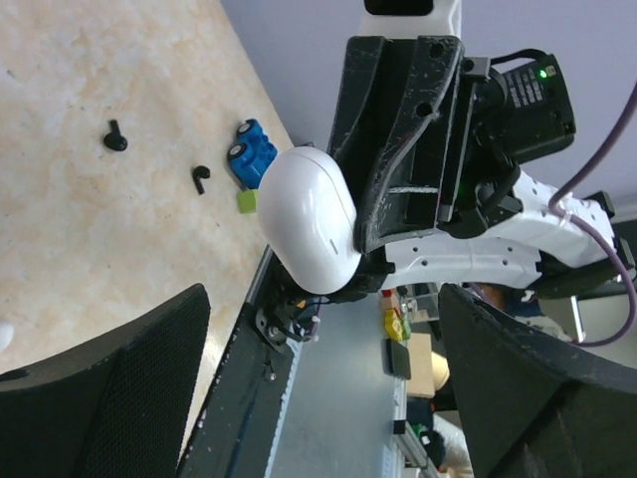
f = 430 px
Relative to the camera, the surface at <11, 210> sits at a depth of 0.287 m.
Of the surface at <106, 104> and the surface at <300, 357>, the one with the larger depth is the surface at <300, 357>.
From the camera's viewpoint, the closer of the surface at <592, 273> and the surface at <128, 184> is the surface at <128, 184>.
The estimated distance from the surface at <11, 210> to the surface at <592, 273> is 0.546 m.
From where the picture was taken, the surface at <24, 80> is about 0.315 m away.
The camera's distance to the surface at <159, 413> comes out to 0.104 m.
